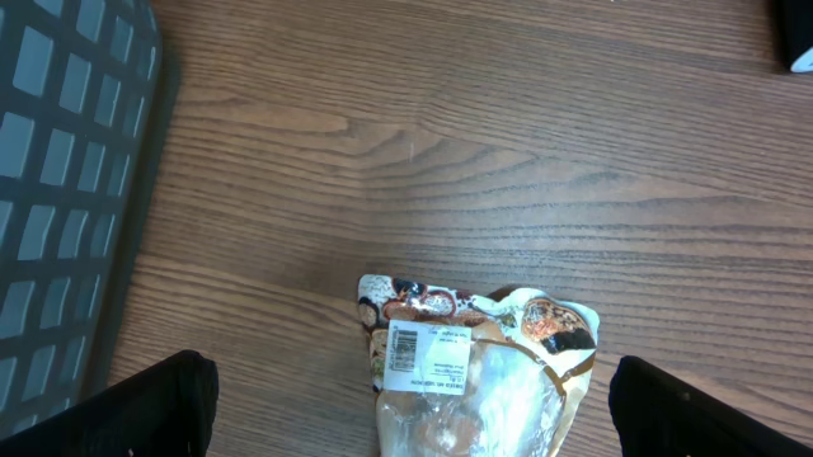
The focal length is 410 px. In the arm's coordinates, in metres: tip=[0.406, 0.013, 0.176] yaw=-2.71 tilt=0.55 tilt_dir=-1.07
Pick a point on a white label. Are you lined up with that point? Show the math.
White label: pixel (427, 348)
Going straight down, the gripper lands at: (418, 310)
Gap right in the picture ≈ 0.006 m
Gap up in the picture ≈ -0.021 m
Picture right, in the arm's axes = (cos(yaw), sin(yaw)) = (cos(-2.71), sin(-2.71)) = (-0.908, -0.418)
Picture up, in the arm's axes = (-sin(yaw), cos(yaw)) = (0.418, -0.908)
Move = gap right × picture right + gap up × picture up = 0.006 × (-0.908, -0.418) + (-0.021) × (0.418, -0.908) = (-0.014, 0.017) m
New position = tip + move = (0.406, 0.013) + (-0.014, 0.017) = (0.392, 0.030) m
Distance to move = √((-0.014)² + 0.017²) = 0.022 m
Lined up (within 0.02 m)? 0.022 ≥ 0.02, so no
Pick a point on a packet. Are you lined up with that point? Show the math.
Packet: pixel (480, 361)
Going straight down, the gripper lands at: (418, 310)
Gap right in the picture ≈ 0.038 m
Gap up in the picture ≈ -0.031 m
Picture right, in the arm's axes = (cos(yaw), sin(yaw)) = (cos(-2.71), sin(-2.71)) = (-0.908, -0.418)
Picture up, in the arm's axes = (-sin(yaw), cos(yaw)) = (0.418, -0.908)
Move = gap right × picture right + gap up × picture up = 0.038 × (-0.908, -0.418) + (-0.031) × (0.418, -0.908) = (-0.047, 0.012) m
New position = tip + move = (0.406, 0.013) + (-0.047, 0.012) = (0.359, 0.025) m
Distance to move = √((-0.047)² + 0.012²) = 0.049 m
Lined up (within 0.02 m)? 0.049 ≥ 0.02, so no
